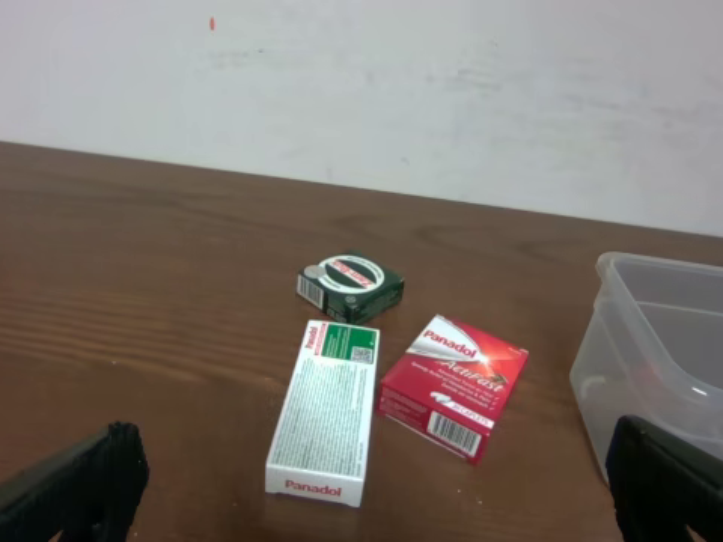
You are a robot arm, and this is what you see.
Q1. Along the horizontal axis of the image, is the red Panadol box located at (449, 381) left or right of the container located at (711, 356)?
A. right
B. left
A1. B.

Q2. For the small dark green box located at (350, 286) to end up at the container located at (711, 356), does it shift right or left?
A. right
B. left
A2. A.

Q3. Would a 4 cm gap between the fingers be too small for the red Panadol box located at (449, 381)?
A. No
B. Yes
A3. B.

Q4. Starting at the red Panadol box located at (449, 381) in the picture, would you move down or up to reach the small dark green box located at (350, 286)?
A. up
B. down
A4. A.

